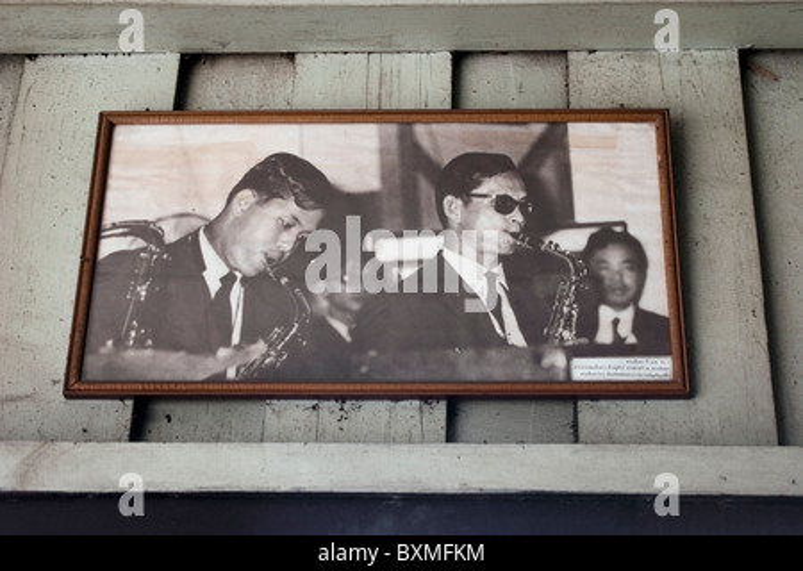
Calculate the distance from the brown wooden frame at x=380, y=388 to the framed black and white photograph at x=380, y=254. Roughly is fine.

0.2 meters

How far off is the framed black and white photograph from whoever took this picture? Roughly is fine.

1.6 meters

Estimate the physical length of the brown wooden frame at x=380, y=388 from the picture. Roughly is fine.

0.8 meters

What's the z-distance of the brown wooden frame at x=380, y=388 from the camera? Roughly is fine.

1.6 meters

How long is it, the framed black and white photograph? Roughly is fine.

0.8 meters

